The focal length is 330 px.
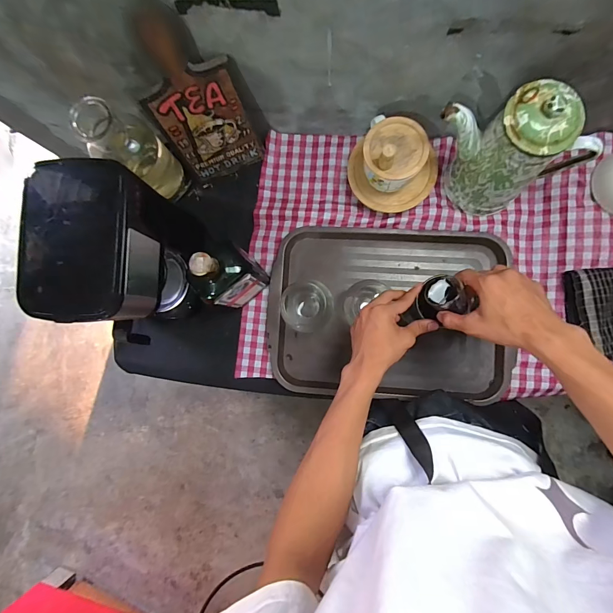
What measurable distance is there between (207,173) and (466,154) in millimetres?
447

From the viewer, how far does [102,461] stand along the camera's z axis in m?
1.27

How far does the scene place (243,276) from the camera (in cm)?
48.5

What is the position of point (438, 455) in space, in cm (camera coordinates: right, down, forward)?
(15.0, 16.9, 38.0)

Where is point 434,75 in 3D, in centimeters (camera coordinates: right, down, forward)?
(18.2, -32.8, 47.6)

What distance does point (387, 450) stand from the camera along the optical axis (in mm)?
396

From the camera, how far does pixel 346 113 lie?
57.4 centimetres

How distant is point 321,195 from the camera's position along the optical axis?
0.64m

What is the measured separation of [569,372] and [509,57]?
0.40 m

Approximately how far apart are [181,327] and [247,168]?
13.15 inches

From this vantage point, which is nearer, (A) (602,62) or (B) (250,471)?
(A) (602,62)

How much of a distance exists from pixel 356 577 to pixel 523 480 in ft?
0.64

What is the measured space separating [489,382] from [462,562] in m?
0.40

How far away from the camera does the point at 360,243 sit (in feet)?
2.04

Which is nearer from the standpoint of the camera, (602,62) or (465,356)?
(602,62)

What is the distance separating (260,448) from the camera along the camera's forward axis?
1281 mm

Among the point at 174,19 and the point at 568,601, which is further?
the point at 174,19

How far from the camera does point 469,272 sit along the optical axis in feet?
1.34

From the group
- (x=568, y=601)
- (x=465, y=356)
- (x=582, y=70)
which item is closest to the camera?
(x=568, y=601)

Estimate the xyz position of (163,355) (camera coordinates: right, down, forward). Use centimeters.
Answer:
(-27.8, 9.6, 65.2)

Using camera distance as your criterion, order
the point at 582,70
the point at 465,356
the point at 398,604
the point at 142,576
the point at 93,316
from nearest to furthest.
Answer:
the point at 398,604, the point at 93,316, the point at 582,70, the point at 465,356, the point at 142,576

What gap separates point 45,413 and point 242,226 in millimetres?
1233

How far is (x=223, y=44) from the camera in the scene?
0.45 m
